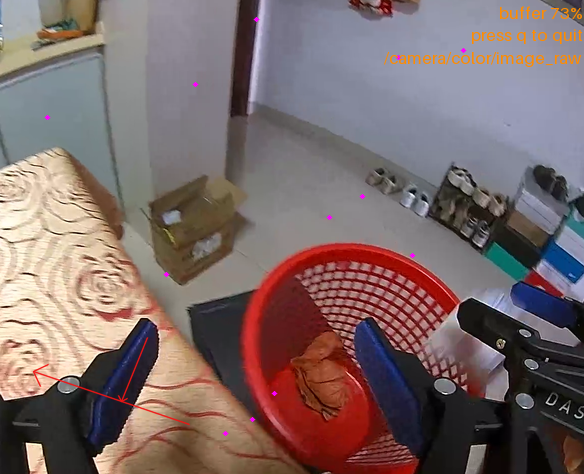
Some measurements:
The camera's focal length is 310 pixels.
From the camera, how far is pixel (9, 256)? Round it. 0.2 m.
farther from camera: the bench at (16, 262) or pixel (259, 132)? Pixel (259, 132).
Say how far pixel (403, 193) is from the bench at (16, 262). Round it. 1.7 m.
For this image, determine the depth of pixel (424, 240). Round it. 1.5 m.
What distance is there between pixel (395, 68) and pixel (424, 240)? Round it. 1.0 m.
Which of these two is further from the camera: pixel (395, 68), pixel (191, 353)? Pixel (395, 68).
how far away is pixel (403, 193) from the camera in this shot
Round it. 1.7 m.
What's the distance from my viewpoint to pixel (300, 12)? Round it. 1.7 m.
